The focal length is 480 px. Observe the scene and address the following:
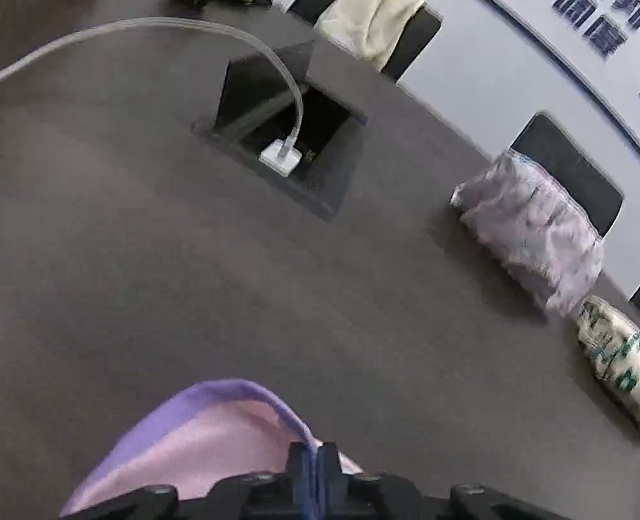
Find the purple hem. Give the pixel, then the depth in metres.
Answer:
[285,418], 0.174 metres

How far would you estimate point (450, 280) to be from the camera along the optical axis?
389 mm

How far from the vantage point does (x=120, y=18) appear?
0.41 meters

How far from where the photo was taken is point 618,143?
2304 millimetres

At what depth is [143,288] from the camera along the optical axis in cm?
19.4

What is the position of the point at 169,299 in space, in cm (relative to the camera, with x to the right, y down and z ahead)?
(-6.5, 1.6, 19.9)

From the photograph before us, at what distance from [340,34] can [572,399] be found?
150.2 centimetres

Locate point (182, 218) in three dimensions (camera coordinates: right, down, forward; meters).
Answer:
(-0.072, -0.023, 0.244)

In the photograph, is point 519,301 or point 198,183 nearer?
point 198,183

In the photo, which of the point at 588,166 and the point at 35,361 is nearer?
the point at 35,361

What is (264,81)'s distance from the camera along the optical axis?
0.39m

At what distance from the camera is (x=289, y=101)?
0.47 meters

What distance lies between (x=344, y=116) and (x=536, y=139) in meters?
1.29

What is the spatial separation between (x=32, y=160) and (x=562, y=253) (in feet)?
1.49

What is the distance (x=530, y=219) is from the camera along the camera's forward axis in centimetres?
45.1

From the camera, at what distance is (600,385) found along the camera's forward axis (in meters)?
0.47

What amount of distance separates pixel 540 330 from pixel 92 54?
485mm

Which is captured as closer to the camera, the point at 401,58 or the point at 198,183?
the point at 198,183
